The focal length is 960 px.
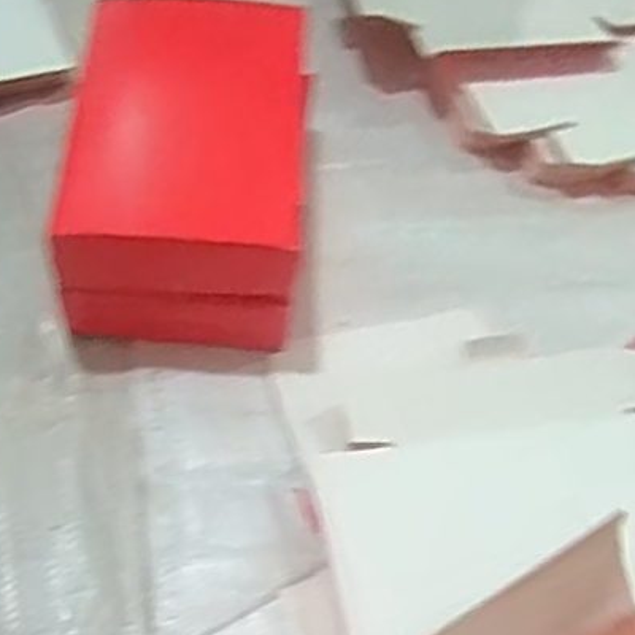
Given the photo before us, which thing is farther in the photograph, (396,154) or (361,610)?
(396,154)

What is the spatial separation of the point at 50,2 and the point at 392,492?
17.53 inches

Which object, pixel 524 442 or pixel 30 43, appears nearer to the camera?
pixel 524 442

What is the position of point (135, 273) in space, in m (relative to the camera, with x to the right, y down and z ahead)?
(-0.097, -0.023, 0.507)

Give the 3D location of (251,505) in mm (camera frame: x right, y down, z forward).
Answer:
(-34, 98, 491)

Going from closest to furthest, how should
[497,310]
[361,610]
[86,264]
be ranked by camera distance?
[361,610] < [86,264] < [497,310]

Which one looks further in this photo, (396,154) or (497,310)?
(396,154)

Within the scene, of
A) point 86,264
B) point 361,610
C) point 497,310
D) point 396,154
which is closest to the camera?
point 361,610

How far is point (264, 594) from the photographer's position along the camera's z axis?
464 millimetres

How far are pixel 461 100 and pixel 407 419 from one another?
23.9 centimetres

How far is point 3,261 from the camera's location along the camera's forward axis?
56.2cm

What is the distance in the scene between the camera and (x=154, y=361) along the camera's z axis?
54.1 centimetres

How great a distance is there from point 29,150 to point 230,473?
258mm

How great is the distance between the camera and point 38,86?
0.642m

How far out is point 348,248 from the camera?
59.4 cm

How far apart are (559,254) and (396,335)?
0.385 ft

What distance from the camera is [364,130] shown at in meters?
0.657

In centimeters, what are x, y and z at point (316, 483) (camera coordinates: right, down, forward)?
(-0.1, 8.6, 48.9)

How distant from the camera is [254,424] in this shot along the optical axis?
1.703 feet

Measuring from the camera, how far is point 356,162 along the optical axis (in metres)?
0.641

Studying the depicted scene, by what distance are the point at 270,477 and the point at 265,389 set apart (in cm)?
5.4

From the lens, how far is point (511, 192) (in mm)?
631

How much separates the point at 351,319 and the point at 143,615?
0.696ft
